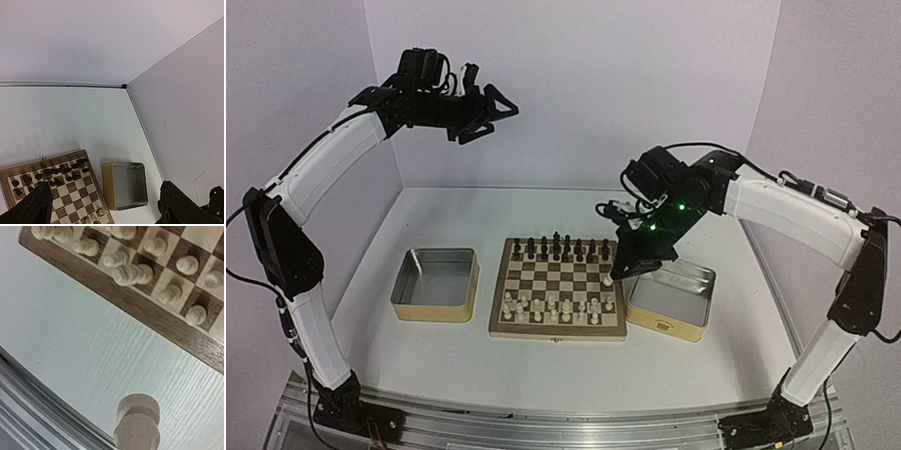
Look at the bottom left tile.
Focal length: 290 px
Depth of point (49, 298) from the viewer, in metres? 0.337 m
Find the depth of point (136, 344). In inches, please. 11.7 in
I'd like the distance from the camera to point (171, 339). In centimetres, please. 25.4 cm
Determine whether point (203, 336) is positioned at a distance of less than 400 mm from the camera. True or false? true
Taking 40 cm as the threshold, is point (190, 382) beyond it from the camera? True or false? false
